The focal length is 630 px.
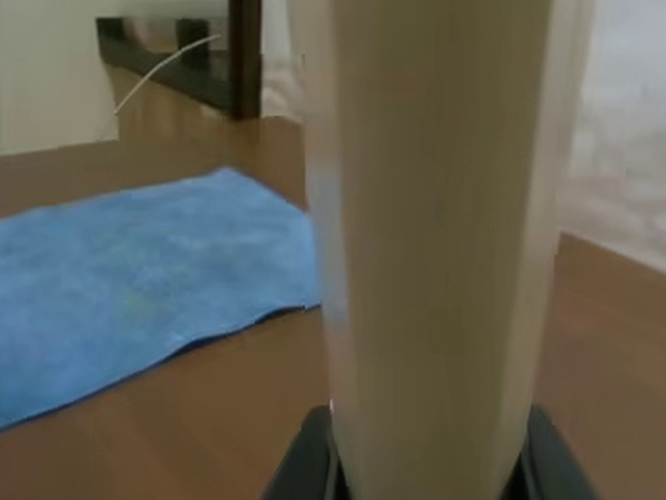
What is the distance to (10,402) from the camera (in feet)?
1.308

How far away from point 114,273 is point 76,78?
1.258 metres

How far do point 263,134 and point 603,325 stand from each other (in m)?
0.572

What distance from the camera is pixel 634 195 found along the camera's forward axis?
1.754 feet

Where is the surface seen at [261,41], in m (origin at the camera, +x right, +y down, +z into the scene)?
(-0.107, -0.323, 0.988)

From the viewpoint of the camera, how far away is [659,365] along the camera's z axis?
1.343 ft

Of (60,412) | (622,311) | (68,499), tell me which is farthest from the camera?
(622,311)

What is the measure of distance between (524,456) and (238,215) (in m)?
0.571

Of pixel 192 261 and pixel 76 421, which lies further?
pixel 192 261

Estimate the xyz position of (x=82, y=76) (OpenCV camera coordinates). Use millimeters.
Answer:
(-607, -429, 1632)

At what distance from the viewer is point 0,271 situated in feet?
1.783

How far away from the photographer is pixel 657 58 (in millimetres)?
491

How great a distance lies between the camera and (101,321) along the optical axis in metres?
0.473

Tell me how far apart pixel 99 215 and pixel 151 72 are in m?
0.798

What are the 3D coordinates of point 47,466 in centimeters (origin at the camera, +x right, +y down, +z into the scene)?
(-14.5, 11.1, 35.4)

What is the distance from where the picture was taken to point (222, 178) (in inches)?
28.52

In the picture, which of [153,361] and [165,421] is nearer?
[165,421]

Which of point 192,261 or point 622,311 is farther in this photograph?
point 192,261

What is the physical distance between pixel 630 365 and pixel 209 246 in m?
0.360

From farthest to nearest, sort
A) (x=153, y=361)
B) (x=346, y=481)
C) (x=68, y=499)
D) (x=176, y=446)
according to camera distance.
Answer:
(x=153, y=361) > (x=176, y=446) > (x=68, y=499) > (x=346, y=481)

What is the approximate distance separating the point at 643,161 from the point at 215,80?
33.38 inches

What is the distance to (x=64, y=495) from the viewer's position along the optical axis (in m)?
0.337

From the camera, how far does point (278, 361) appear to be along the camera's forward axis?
1.407ft
